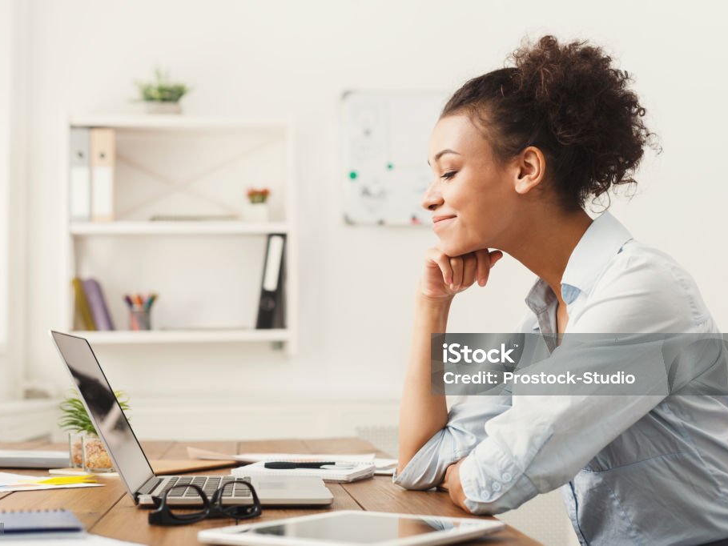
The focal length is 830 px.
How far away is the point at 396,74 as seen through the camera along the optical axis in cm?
318

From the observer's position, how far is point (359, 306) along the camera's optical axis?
3117 millimetres

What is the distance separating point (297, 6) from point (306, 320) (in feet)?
3.91

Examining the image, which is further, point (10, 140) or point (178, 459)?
point (10, 140)

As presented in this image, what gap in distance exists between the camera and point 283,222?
3027 millimetres

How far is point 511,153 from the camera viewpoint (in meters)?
1.26

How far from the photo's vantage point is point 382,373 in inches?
122

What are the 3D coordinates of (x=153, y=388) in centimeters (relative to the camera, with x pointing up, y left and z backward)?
(-42, 76, -300)

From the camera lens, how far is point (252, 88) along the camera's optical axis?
10.2 feet

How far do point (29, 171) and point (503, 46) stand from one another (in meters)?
1.84

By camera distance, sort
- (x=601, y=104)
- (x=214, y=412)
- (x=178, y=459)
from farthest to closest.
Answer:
(x=214, y=412) → (x=178, y=459) → (x=601, y=104)

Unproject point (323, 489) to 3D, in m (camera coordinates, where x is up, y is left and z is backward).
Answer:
(-0.27, 0.05, -1.03)

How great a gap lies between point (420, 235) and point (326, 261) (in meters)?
0.37

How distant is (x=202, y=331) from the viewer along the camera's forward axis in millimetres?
2855

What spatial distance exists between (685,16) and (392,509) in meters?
2.89

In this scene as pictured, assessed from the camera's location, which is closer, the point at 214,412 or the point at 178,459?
the point at 178,459

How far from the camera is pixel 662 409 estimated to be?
3.62ft

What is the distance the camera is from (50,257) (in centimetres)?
302

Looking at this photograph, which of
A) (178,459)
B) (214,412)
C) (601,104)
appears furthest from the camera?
(214,412)

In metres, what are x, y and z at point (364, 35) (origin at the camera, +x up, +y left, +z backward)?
(0.90, 0.00, -3.18)

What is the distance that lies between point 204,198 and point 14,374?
0.91 m

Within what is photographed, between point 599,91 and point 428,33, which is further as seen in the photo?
point 428,33

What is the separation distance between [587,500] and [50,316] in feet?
7.78
